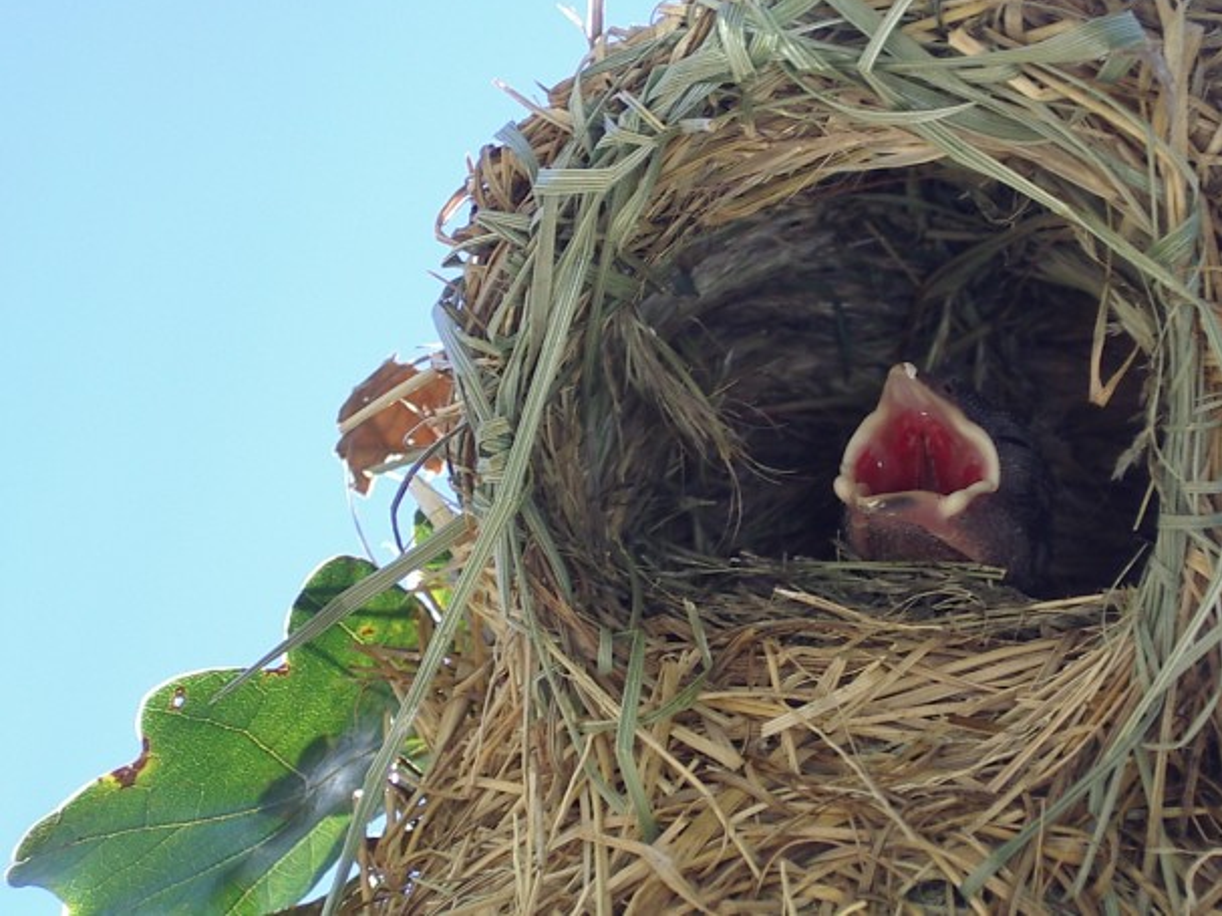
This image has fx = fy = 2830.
The distance separating the brown dried leaf seen at column 391, row 419 and point column 1031, row 623 is roughly 124 mm.
The depth at the brown dried leaf seen at column 391, row 419 is 507 mm.
Judging by eye, point column 949, row 107 is 430 mm from the camera.
The straight-line distance between point column 240, row 755 and point column 957, row 349 is 174 mm.
Point column 240, row 755 lies at roughly 482 mm from the camera.
The estimated depth of point column 957, row 349 from the camera is 577 mm.
